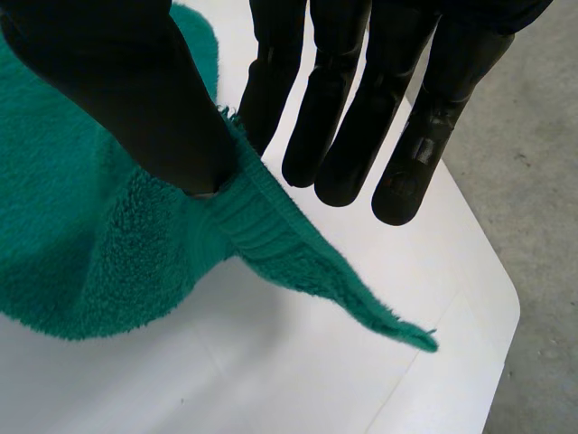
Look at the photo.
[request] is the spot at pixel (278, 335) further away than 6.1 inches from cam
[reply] yes
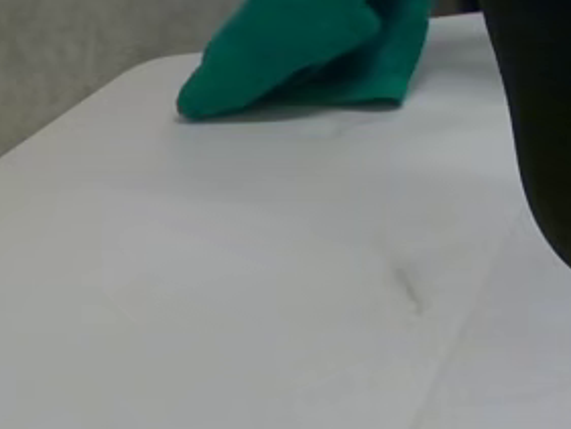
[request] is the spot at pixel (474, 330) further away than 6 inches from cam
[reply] yes
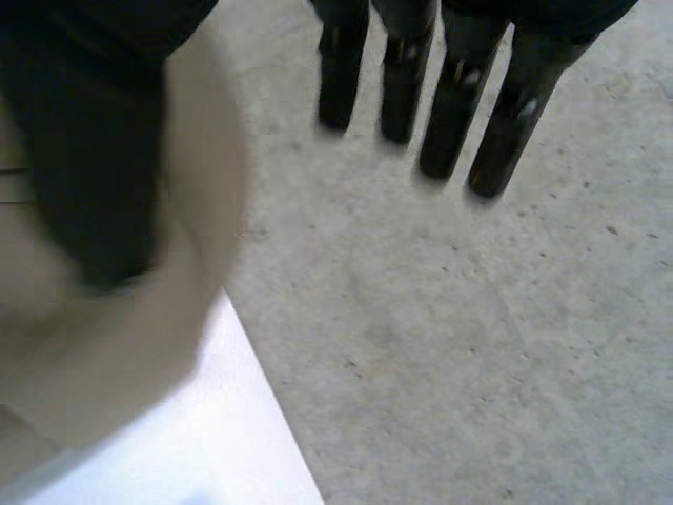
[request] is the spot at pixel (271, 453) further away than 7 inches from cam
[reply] yes
